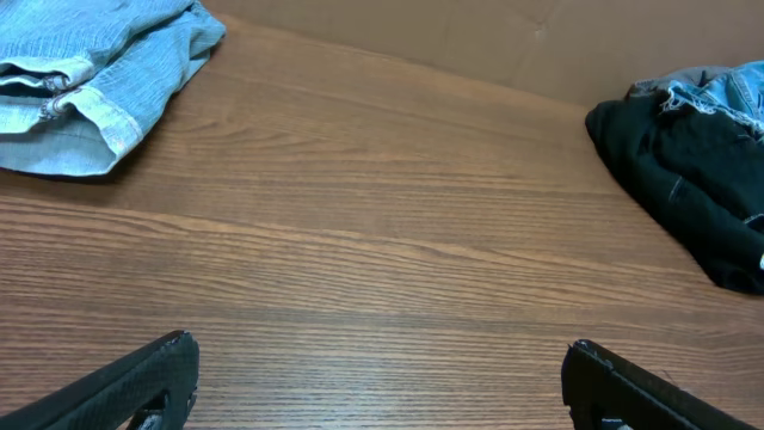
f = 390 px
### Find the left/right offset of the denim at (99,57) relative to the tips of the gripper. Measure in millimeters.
It's 199 mm left.

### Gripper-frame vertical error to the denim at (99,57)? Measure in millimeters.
The gripper should go 54 mm up.

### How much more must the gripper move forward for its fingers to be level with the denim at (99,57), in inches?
Roughly 8.7 in.

